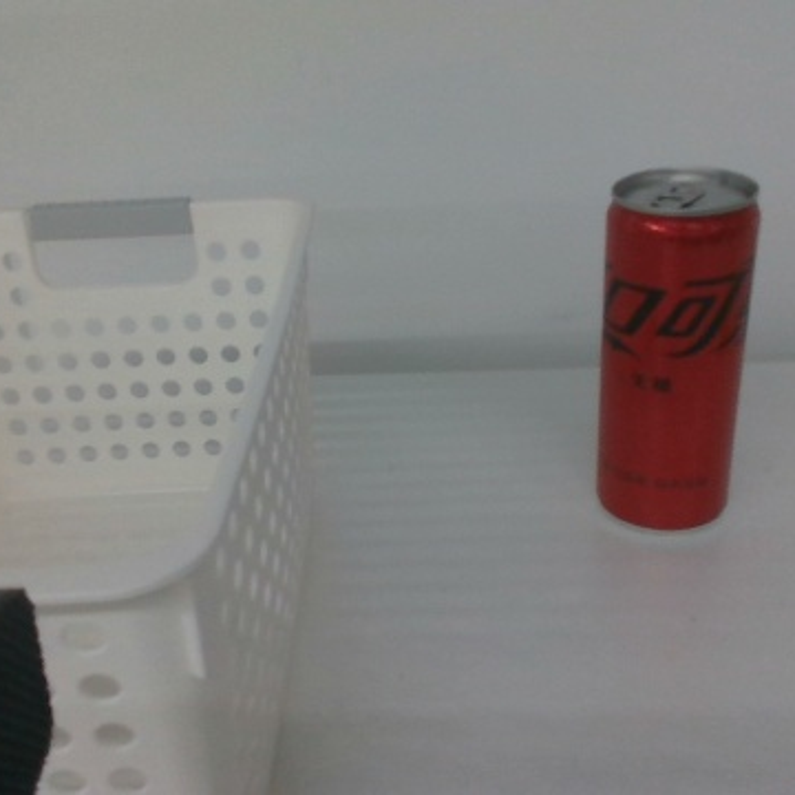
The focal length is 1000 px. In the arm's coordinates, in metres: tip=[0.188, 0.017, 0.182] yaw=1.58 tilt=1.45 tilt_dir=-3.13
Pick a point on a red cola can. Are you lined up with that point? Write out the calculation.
Red cola can: at (685, 217)
Spot straight below the gripper: below the picture
Offset right in the picture ~ 0.101 m
Offset up in the picture ~ 0.260 m
Picture right, in the arm's axes = (cos(yaw), sin(yaw)) = (cos(1.58), sin(1.58)) = (-0.009, 1.000)
Picture up, in the arm's axes = (-sin(yaw), cos(yaw)) = (-1.000, -0.009)
Move = offset right * picture right + offset up * picture up = 0.101 * (-0.009, 1.000) + 0.260 * (-1.000, -0.009) = (-0.261, 0.099) m
New position = tip + move = (0.188, 0.017) + (-0.261, 0.099) = (-0.073, 0.116) m
Length of the move = sqrt((-0.261)**2 + 0.099**2) = 0.279 m
Lined up (within 0.02 m)? 0.279 >= 0.02, so no
